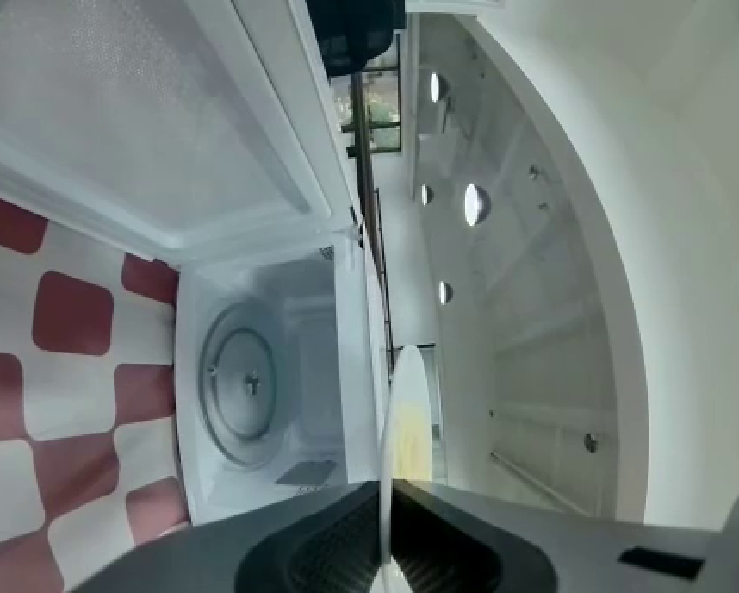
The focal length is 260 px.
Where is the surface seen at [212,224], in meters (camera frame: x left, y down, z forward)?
(0.150, -0.074, 0.234)

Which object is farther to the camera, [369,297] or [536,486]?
[536,486]

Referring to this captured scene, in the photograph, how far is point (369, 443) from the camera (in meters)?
0.207

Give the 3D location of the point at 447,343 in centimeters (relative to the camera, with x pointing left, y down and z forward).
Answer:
(-176.4, 104.5, 566.7)

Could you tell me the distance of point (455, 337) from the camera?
222.93 inches

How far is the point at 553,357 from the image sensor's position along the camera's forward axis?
326.7 cm

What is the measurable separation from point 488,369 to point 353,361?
603.6 cm

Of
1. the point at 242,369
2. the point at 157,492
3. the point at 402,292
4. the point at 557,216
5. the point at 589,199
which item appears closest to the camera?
the point at 157,492

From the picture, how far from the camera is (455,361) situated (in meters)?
5.527

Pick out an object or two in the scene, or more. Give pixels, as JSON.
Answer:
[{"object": "plate", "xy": [405, 421]}, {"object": "bare glass turntable", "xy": [243, 380]}]

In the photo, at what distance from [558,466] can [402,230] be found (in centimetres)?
602.7

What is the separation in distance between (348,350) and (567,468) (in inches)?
170.55

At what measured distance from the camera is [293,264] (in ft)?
1.084

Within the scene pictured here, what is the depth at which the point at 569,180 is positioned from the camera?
1268 mm

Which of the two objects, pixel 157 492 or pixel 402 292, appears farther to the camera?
pixel 402 292

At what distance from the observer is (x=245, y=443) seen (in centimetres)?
31.0

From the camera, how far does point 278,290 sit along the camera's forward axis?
42.9cm

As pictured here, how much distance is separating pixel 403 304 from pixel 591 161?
17.403ft
